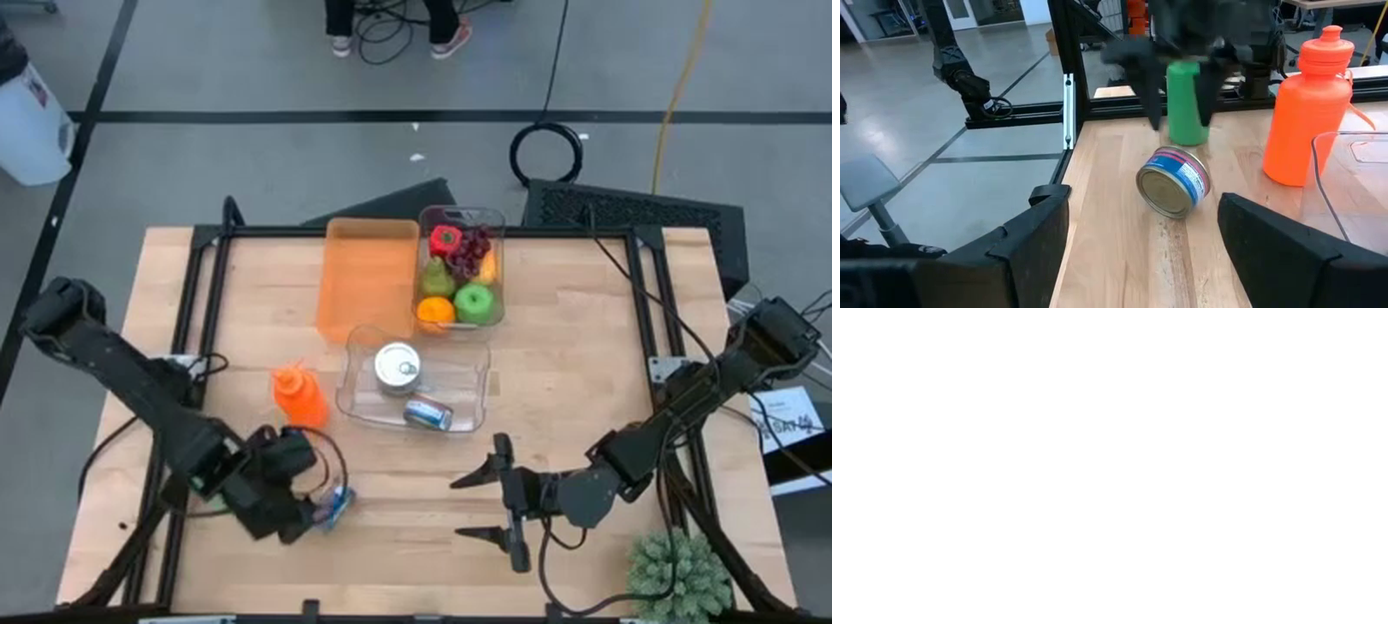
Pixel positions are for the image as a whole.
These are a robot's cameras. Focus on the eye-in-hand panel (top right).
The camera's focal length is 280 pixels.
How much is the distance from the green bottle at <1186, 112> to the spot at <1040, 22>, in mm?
Around 5945 mm.

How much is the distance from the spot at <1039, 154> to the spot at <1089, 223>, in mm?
Around 1743 mm.

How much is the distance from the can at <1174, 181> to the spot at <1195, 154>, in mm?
Around 166 mm.

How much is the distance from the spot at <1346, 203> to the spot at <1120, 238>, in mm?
Around 283 mm.

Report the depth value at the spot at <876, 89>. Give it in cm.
Around 384.0 cm.

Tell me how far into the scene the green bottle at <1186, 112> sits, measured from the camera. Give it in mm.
Around 447 mm.

